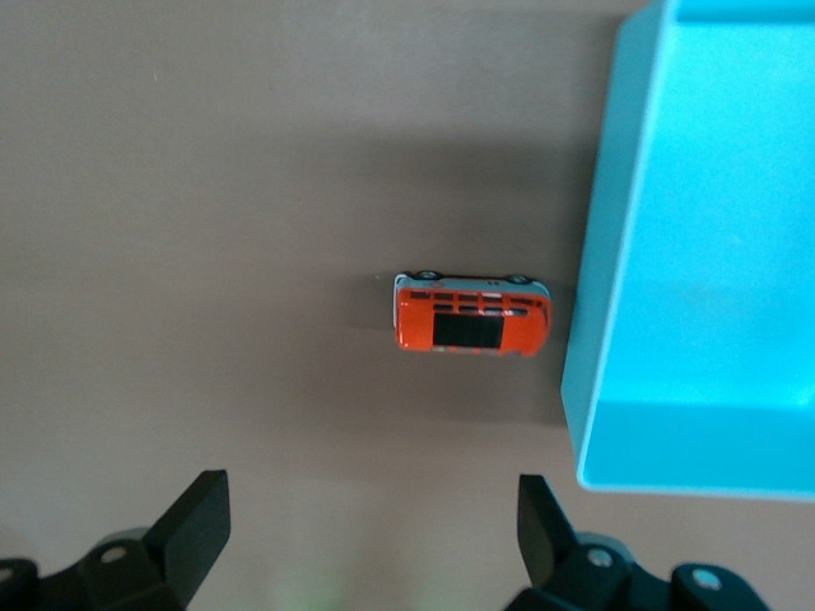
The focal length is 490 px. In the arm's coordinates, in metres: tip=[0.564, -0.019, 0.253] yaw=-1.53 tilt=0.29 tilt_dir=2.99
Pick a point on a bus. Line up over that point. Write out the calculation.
Bus: pixel (471, 315)
Spot straight below the gripper: (411, 260)
Error right in the image: about 0.045 m
Error up in the image: about -0.023 m
Image right, in the arm's axes = (cos(yaw), sin(yaw)) = (cos(-1.53), sin(-1.53)) = (0.041, -0.999)
Image up, in the arm's axes = (-sin(yaw), cos(yaw)) = (0.999, 0.041)
Move = error right * image right + error up * image up = 0.045 * (0.041, -0.999) + (-0.023) * (0.999, 0.041) = (-0.021, -0.046) m
Goal = tip + move = (0.564, -0.019) + (-0.021, -0.046) = (0.543, -0.065) m
Length of the move = sqrt((-0.021)^2 + (-0.046)^2) = 0.051 m
Lined up before moving (within 0.02 m)? 0.051 >= 0.02, so no
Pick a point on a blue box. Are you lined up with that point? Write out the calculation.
Blue box: pixel (599, 318)
Spot straight below the gripper: (411, 260)
Error right in the image: about 0.122 m
Error up in the image: about -0.008 m
Image right, in the arm's axes = (cos(yaw), sin(yaw)) = (cos(-1.53), sin(-1.53)) = (0.041, -0.999)
Image up, in the arm's axes = (-sin(yaw), cos(yaw)) = (0.999, 0.041)
Move = error right * image right + error up * image up = 0.122 * (0.041, -0.999) + (-0.008) * (0.999, 0.041) = (-0.003, -0.122) m
Goal = tip + move = (0.564, -0.019) + (-0.003, -0.122) = (0.561, -0.141) m
Length of the move = sqrt((-0.003)^2 + (-0.122)^2) = 0.122 m
Lined up (within 0.02 m)? 0.122 >= 0.02, so no
